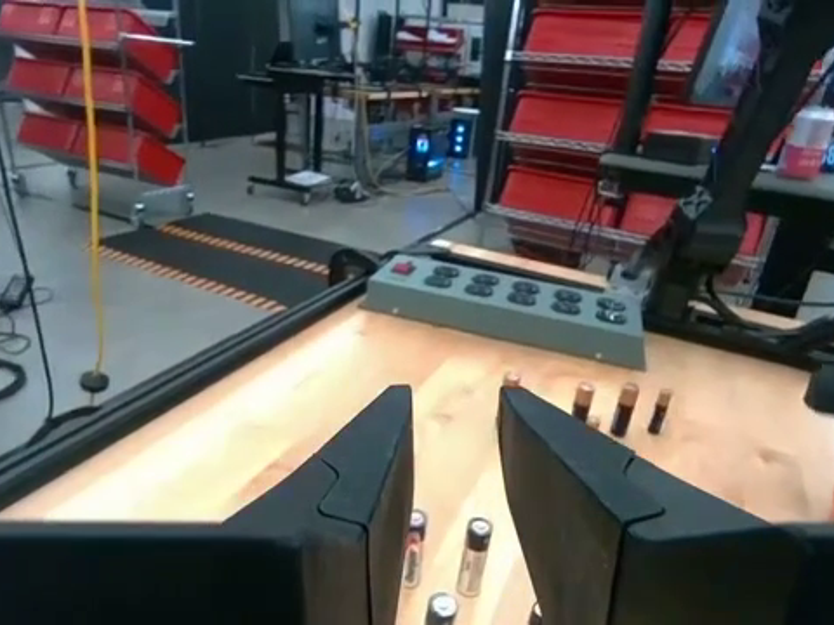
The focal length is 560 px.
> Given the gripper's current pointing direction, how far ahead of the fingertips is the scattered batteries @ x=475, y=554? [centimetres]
Around 16.1cm.
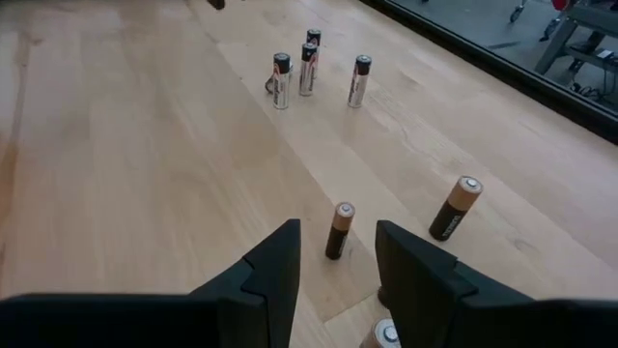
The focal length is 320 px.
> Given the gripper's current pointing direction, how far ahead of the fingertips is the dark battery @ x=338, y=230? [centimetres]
Around 4.9cm.
